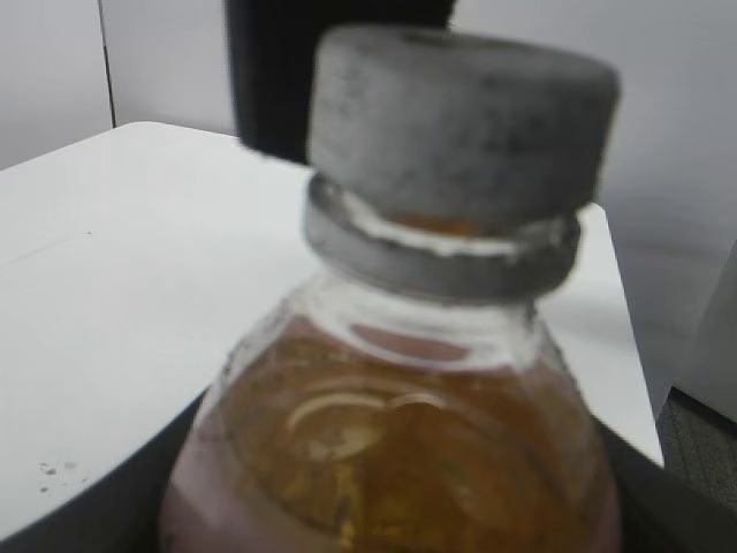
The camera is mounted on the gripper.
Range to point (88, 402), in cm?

It's roughly 31.6 cm from the lens.

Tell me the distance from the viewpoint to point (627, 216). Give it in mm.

About 653 mm from the camera.

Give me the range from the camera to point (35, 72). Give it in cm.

It's about 68.2 cm away.

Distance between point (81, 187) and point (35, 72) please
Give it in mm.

Approximately 217 mm.

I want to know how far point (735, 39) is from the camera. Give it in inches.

Approximately 21.6 in.

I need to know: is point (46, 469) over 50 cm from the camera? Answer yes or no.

no

